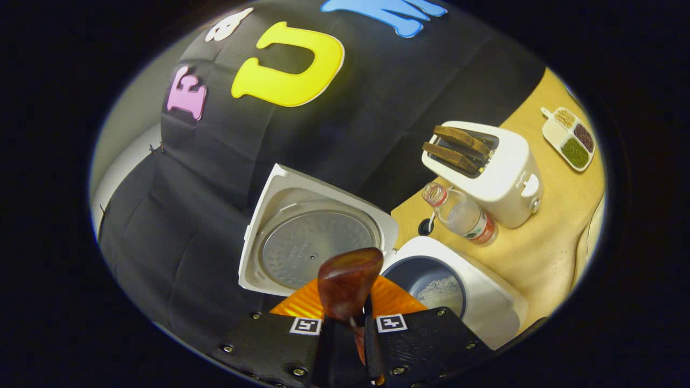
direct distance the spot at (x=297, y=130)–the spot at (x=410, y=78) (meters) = 0.362
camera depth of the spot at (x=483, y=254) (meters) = 0.255
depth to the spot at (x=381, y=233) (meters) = 0.270
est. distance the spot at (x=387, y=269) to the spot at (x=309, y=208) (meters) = 0.189
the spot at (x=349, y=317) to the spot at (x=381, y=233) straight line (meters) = 0.203
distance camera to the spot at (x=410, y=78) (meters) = 0.310
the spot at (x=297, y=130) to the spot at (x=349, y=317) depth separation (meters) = 0.401
